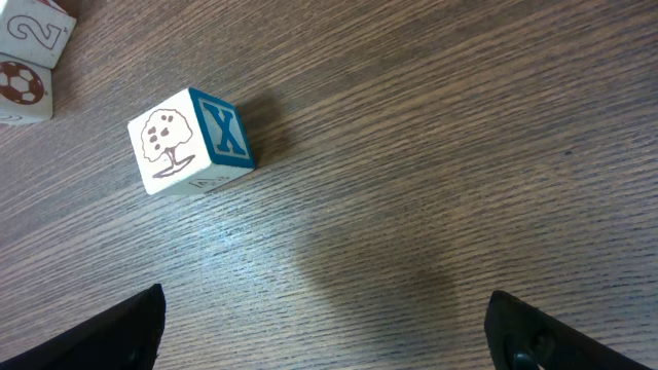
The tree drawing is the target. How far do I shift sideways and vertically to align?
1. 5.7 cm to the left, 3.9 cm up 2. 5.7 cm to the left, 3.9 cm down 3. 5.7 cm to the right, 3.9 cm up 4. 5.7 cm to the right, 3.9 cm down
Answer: 1
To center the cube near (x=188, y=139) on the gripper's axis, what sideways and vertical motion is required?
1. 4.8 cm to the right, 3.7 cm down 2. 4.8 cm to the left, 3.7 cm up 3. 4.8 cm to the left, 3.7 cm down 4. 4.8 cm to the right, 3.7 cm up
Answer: 2
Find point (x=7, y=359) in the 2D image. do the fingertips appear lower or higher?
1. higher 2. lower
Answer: 1
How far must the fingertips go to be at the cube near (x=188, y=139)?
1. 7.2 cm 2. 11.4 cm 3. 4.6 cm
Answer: 1
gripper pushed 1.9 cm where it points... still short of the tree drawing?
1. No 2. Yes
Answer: 2
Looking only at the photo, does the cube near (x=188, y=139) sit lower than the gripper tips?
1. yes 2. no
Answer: 2
